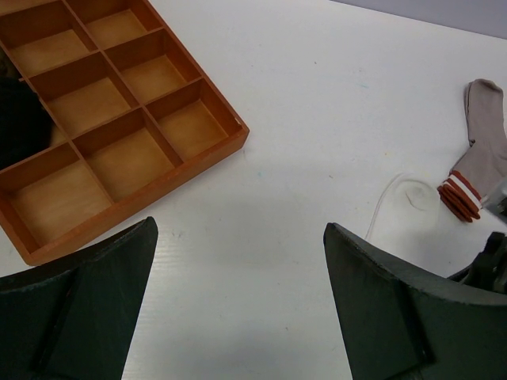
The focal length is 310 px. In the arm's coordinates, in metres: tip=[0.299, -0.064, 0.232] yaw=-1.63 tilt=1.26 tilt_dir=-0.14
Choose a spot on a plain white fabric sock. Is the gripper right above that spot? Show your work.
Plain white fabric sock: pixel (405, 215)
Spot straight below the gripper: (195, 274)
Error right in the picture ≈ 0.292 m
Error up in the picture ≈ 0.094 m
Picture right, in the arm's axes = (cos(yaw), sin(yaw)) = (cos(-1.63), sin(-1.63)) = (-0.059, -0.998)
Picture up, in the arm's axes = (-sin(yaw), cos(yaw)) = (0.998, -0.059)
Move = error right × picture right + error up × picture up = 0.292 × (-0.059, -0.998) + 0.094 × (0.998, -0.059) = (0.077, -0.297) m
Target = tip + move = (0.299, -0.064) + (0.077, -0.297) = (0.376, -0.361) m
Distance to move = √(0.077² + (-0.297)²) = 0.307 m
Lined up (within 0.02 m)? 0.307 ≥ 0.02, so no
